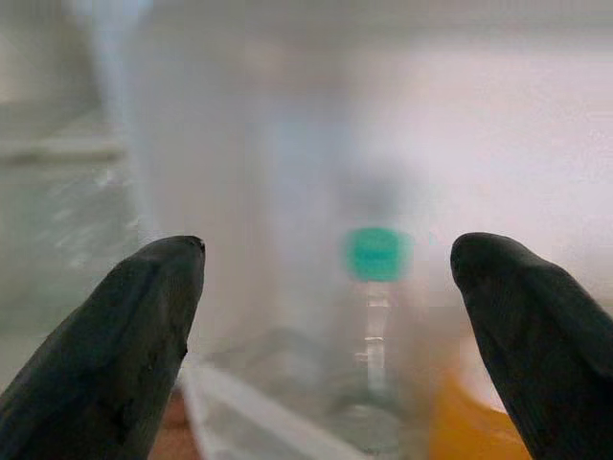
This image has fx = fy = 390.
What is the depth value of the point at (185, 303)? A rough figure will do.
The point at (185, 303) sits about 0.08 metres away.

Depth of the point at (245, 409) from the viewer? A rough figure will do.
The camera is 0.24 metres from the point at (245, 409).

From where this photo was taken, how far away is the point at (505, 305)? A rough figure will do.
0.08 metres from the camera.

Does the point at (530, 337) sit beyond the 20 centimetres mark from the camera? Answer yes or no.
No.

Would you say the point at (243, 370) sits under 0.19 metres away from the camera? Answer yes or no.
No.

